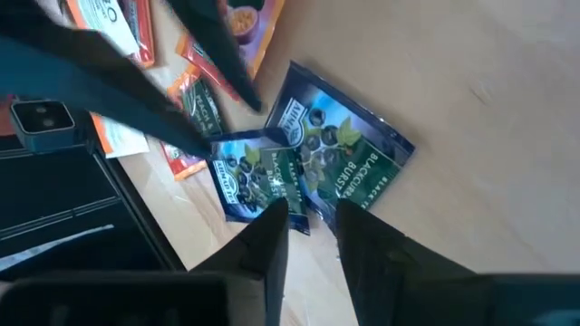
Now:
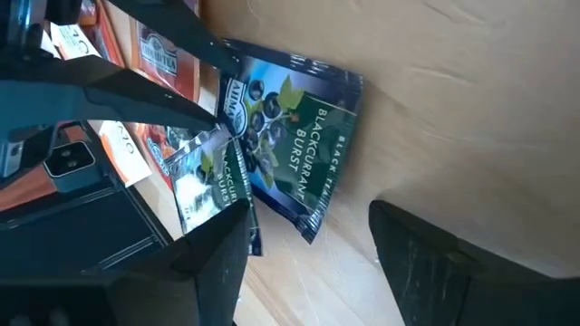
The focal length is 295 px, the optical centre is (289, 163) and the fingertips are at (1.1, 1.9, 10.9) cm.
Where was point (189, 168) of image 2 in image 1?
[232, 156]
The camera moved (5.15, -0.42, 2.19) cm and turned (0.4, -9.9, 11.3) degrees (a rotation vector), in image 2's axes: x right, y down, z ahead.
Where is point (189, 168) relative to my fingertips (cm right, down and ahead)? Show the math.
Match in image 1: (232, 156)
Lens distortion: small
With the camera's turn undone = (232, 156) rotated by (-0.4, 9.9, -11.3) degrees = (283, 164)
Disparity in x = 283 - 189 = 94 px
Pixels from centre = 283 - 289 = -6 px
Depth = (focal length * move right - pixels from centre * move ahead) / disparity = (295 * 5.15 - (-6) * 2.19) / 94 = (1519.25 - (-13.14)) / 94 = 1532.39 / 94 = 16.3 cm
Right of the camera = (x - centre x) * depth / focal length = (189 - 289) * 16.3 / 295 = -5.5 cm
Down from the camera = (y - centre y) * depth / focal length = (168 - 163) * 16.3 / 295 = 0.3 cm
Offset = (right, down, depth) - fingertips = (-5.5, 0.3, 16.3) - (1.1, 1.9, 10.9) = (-6.6, -1.6, 5.4) cm
Between the fingers? no
